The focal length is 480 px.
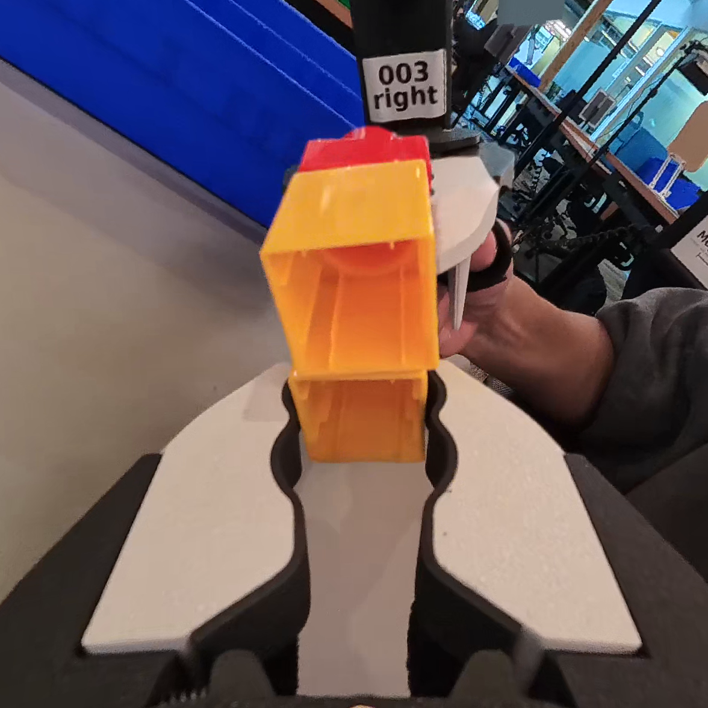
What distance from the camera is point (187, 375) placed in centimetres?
25.0

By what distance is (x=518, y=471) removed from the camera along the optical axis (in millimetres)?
86

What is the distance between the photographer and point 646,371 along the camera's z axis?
0.39 m

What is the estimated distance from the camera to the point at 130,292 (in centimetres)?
27.1

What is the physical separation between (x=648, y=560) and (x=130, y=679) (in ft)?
0.24

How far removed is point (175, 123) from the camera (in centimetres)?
36.0

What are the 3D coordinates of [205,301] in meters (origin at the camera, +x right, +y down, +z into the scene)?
(-0.088, -0.028, 0.297)

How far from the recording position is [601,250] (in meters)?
2.87

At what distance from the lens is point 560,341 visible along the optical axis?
38.8 centimetres

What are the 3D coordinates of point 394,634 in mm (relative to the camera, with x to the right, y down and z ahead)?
(18, 129, 207)

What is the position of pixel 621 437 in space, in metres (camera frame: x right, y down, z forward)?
(0.227, 0.074, 0.399)

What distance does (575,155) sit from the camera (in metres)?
3.18

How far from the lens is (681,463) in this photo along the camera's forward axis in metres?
0.36
